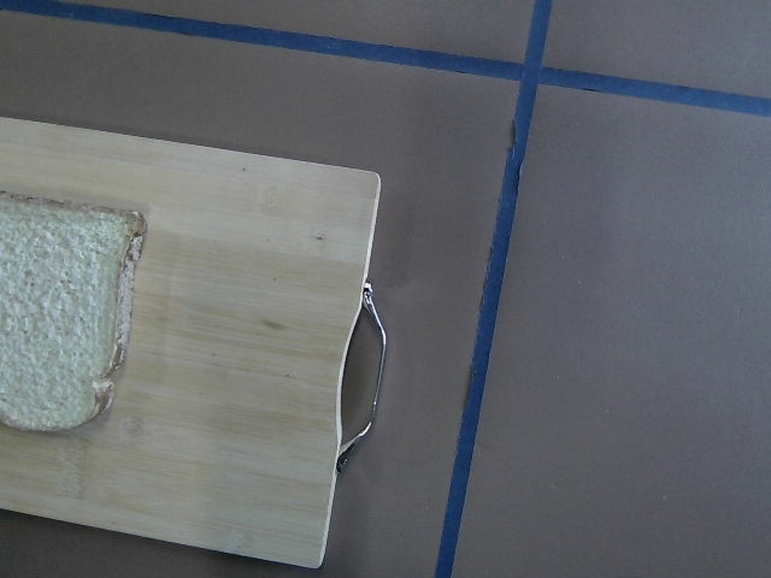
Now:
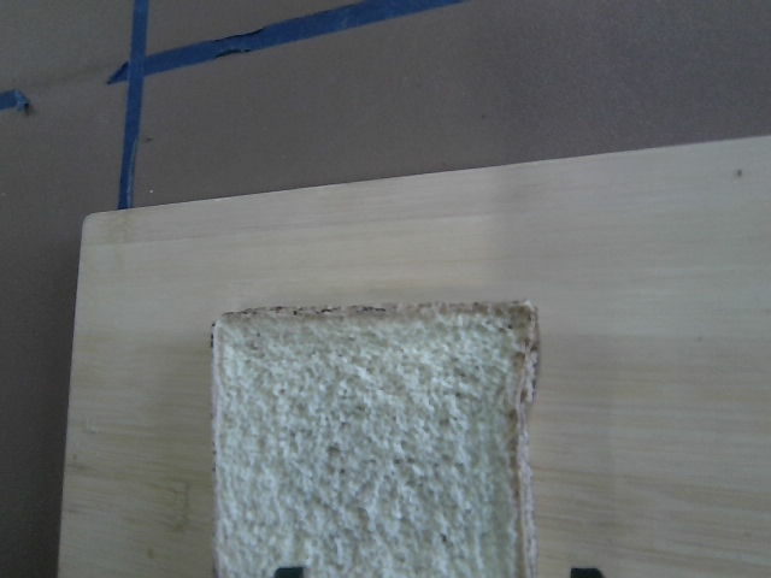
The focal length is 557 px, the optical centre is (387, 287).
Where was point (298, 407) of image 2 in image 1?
[9, 248]
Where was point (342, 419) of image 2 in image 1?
[35, 257]
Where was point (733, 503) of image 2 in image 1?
[214, 312]
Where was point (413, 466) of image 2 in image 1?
[70, 284]
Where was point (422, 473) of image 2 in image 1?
[74, 288]
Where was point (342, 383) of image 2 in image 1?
[36, 239]
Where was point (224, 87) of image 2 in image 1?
out of view
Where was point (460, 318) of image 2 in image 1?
[102, 214]
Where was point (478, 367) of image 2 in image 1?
[108, 239]
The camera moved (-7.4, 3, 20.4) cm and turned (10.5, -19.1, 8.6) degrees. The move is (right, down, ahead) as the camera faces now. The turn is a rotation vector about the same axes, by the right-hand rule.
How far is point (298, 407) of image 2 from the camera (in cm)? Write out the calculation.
In image 1: (9, 248)
Lens distortion: small
With the camera's turn undone = (9, 248) rotated by (-10.5, 19.1, -8.6) degrees = (240, 386)
Parallax in x = 240 - 298 = -58 px
Pixels from centre = 240 - 387 = -147 px
Depth = (focal length * move right - pixels from centre * move ahead) / parallax = (557 * (-7.4) - (-147) * 20.4) / (-58) = (-4121.8 - (-2998.8)) / (-58) = -1123 / (-58) = 19.4 cm
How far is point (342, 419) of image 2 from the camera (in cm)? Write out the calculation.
In image 1: (35, 257)
Lens distortion: small
With the camera's turn undone = (35, 257) rotated by (-10.5, 19.1, -8.6) degrees = (260, 391)
Parallax in x = 260 - 342 = -82 px
Pixels from centre = 260 - 387 = -127 px
Depth = (focal length * move right - pixels from centre * move ahead) / parallax = (557 * (-7.4) - (-127) * 20.4) / (-82) = (-4121.8 - (-2590.8)) / (-82) = -1531 / (-82) = 18.7 cm
